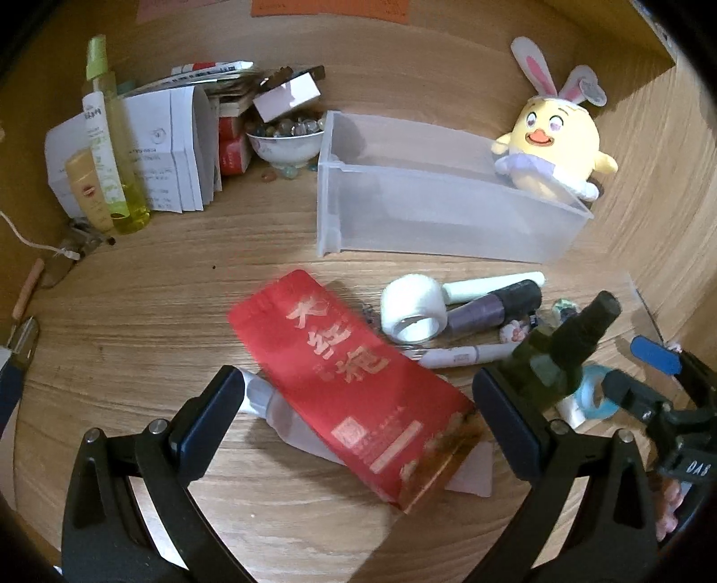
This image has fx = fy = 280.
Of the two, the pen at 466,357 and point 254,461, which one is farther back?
pen at 466,357
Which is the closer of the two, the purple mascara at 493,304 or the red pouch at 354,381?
red pouch
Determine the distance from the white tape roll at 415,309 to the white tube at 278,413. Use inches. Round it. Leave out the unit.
3
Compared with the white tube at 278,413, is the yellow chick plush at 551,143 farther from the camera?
yep
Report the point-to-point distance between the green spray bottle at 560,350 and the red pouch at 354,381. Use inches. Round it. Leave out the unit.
4
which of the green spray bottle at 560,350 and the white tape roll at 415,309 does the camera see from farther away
white tape roll
